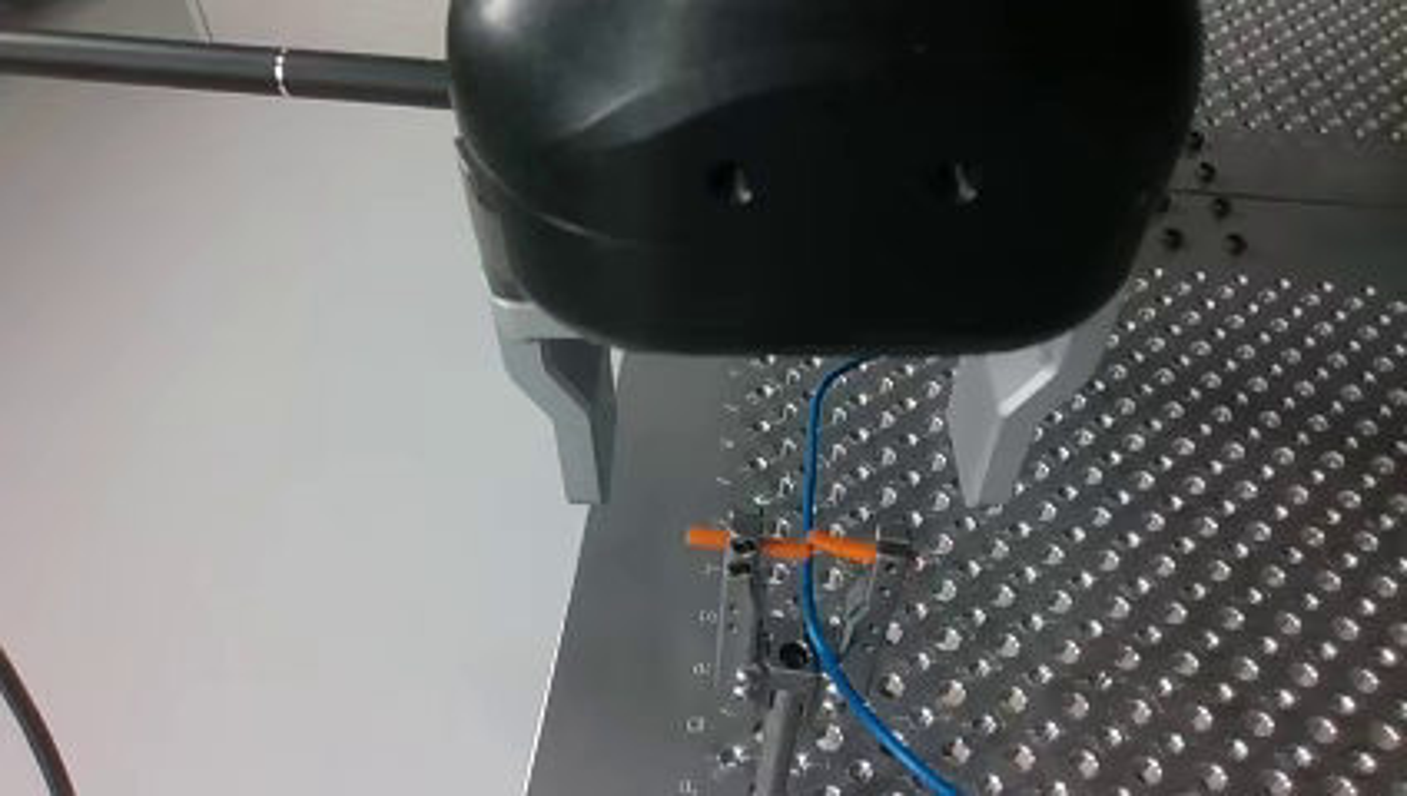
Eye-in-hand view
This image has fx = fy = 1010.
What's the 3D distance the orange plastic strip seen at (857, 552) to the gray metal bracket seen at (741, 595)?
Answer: approximately 2.4cm
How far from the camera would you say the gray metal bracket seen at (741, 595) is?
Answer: approximately 18.6cm
